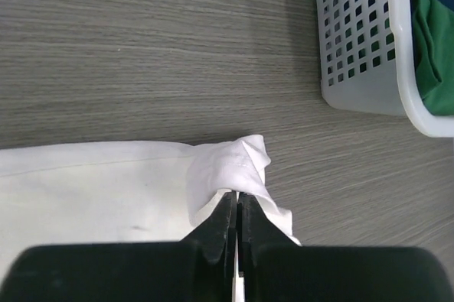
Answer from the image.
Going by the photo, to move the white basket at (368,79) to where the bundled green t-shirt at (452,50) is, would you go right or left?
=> right
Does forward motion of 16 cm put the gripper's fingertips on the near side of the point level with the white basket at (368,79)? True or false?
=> False
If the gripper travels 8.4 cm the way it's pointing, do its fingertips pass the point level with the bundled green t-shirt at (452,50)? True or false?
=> False
